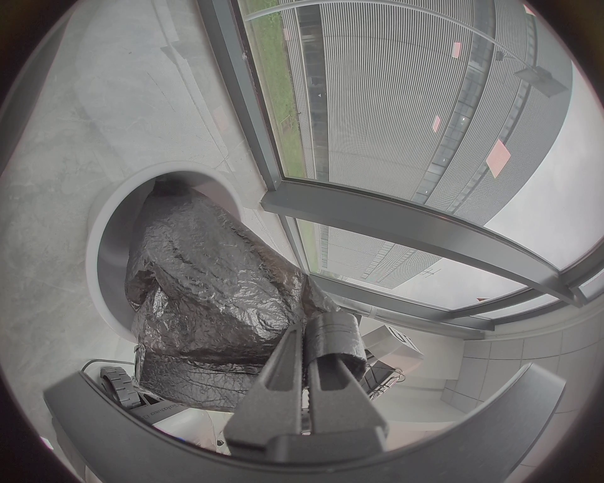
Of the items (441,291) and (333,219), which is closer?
(333,219)

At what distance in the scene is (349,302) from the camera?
2.037 metres

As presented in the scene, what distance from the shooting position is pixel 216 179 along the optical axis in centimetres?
17.5

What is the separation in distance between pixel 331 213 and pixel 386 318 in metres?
2.076

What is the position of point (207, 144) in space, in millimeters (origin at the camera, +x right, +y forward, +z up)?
(-250, 354, 259)

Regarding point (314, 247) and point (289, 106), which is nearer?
point (289, 106)

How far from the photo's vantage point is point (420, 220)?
53.5 centimetres

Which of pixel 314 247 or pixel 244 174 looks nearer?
pixel 244 174

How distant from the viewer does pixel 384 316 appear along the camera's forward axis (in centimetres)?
195.9

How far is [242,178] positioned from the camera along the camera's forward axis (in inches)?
20.83

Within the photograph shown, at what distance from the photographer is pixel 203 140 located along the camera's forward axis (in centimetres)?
33.6

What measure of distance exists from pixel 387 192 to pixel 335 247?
1.995 ft

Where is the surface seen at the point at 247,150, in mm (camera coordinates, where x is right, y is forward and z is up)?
(-188, 501, 314)

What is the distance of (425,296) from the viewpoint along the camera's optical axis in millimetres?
1401

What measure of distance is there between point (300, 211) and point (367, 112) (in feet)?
1.311

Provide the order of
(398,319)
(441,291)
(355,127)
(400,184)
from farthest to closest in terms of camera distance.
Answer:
1. (398,319)
2. (441,291)
3. (400,184)
4. (355,127)

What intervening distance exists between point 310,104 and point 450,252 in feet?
2.239

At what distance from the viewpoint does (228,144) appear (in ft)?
1.379

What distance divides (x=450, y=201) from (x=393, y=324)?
2103 mm

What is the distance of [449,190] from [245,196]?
28.97 inches

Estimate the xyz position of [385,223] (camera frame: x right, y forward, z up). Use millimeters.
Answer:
(300, 550, 67)

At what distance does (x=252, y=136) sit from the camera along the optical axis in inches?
18.28

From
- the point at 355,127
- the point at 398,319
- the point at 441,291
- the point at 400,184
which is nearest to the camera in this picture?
the point at 355,127
